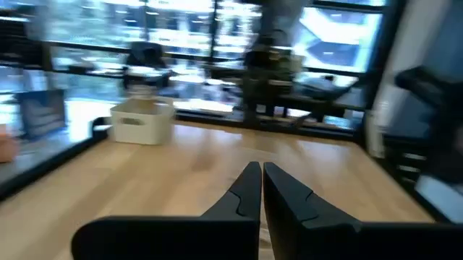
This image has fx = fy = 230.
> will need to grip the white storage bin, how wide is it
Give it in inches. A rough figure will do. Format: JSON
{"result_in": 6}
